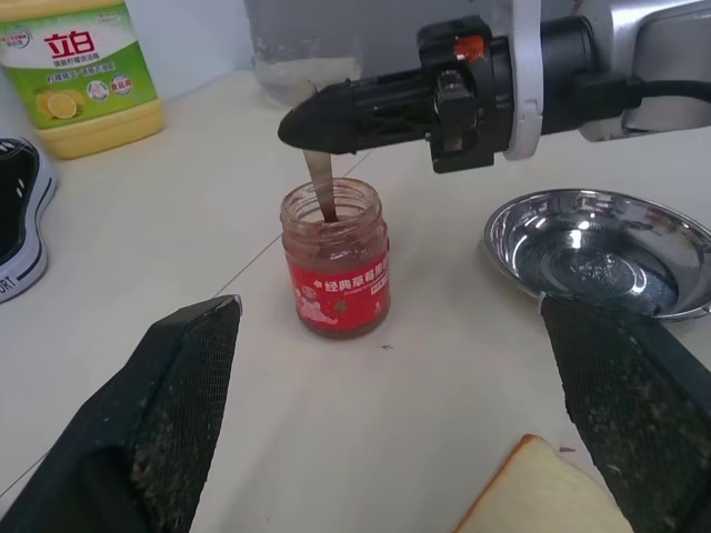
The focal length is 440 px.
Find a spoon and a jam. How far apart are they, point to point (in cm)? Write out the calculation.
Spoon: pixel (321, 185), depth ≈ 21.8 cm
Jam: pixel (334, 257), depth ≈ 22.0 cm
Offset across the image ≈ 3.6 cm
Depth offset = 22.0 - 21.8 = 0.2 cm
Total distance = sqrt(offset across the image^2 + depth offset^2) = sqrt(3.6^2 + 0.2^2) = 3.6 cm
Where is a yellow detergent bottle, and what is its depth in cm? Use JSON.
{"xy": [79, 72], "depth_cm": 48.1}
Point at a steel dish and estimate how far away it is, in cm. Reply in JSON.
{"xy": [600, 250], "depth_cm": 29.4}
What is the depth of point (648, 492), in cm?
6.5
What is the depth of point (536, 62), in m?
0.168
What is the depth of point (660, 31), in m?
0.158
